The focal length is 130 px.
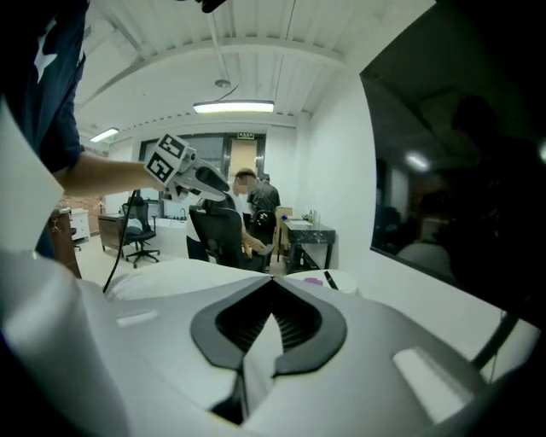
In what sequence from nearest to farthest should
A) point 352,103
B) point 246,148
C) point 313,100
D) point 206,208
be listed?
point 206,208 < point 352,103 < point 313,100 < point 246,148

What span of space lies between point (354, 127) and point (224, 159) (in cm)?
256.4

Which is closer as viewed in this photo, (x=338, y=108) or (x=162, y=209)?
(x=338, y=108)

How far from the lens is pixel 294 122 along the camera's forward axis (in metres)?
2.315

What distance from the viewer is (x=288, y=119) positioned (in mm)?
2298

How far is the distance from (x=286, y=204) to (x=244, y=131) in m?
1.838

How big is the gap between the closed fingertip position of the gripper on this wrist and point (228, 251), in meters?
0.868

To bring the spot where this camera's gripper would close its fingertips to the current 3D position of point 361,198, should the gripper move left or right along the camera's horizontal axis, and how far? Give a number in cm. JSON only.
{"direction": "right", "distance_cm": 73.6}

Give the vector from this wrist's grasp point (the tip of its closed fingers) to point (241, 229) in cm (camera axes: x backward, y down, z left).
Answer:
(-67.9, 4.0, 19.1)

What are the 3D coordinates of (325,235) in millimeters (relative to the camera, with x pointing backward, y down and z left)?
(-1290, 228, -543)

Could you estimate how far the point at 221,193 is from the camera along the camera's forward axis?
0.994 feet

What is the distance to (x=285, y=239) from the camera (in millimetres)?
2154

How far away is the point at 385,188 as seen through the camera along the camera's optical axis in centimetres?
31.7

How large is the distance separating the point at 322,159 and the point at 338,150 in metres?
0.415

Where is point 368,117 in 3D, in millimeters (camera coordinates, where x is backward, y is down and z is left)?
(-777, -807, -786)

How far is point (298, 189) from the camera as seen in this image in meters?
2.279

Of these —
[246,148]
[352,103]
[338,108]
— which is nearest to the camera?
[352,103]

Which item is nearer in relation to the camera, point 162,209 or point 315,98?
point 315,98

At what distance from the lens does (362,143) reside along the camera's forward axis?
90.3 centimetres

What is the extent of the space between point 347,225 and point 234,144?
279.3 centimetres

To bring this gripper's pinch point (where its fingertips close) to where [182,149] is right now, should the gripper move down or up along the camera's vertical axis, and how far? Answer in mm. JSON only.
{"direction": "up", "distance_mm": 191}

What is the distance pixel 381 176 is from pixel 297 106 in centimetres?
251.1

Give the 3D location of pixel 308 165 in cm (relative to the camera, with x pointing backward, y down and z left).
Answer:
(-223.3, -89.8, -63.4)

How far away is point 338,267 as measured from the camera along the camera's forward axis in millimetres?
1204

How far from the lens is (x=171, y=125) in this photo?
2086mm

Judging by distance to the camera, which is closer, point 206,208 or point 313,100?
point 206,208

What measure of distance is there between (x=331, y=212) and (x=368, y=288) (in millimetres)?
889
